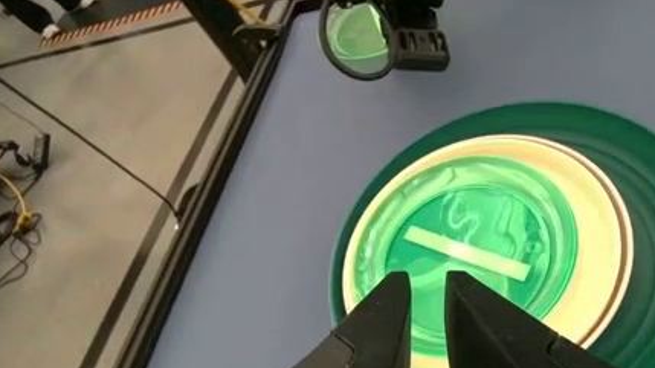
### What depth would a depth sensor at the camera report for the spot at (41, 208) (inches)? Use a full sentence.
The distance from the camera to the spot at (41, 208) comes out to 101.0 in.

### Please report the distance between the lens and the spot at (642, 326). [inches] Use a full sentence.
In this image, the depth of the spot at (642, 326) is roughly 9.9 in.

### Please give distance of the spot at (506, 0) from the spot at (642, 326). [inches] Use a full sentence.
The Euclidean distance from the spot at (506, 0) to the spot at (642, 326) measures 16.9 in.

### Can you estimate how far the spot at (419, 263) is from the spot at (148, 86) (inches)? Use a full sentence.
A straight line from the spot at (148, 86) to the spot at (419, 263) would be 111.3 in long.

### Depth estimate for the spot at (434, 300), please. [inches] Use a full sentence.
The spot at (434, 300) lies at roughly 12.9 in from the camera.

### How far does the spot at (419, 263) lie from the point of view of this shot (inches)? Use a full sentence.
The spot at (419, 263) has a depth from the camera of 14.0 in.

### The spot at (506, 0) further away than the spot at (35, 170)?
no

